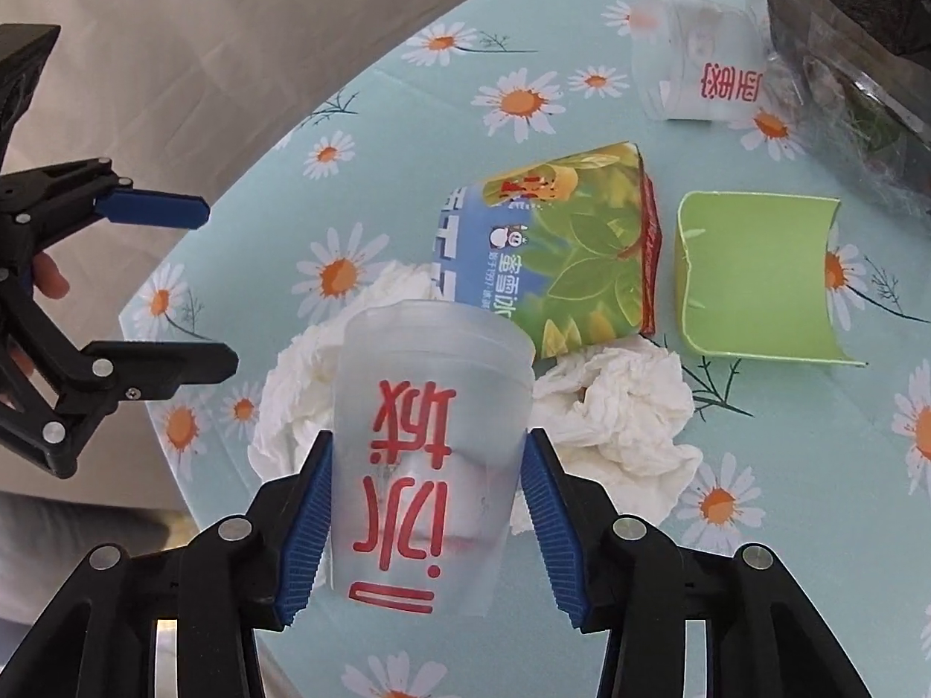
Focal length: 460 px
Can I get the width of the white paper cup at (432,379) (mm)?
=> ~45 mm
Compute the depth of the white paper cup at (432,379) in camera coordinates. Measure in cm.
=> ~10.5 cm
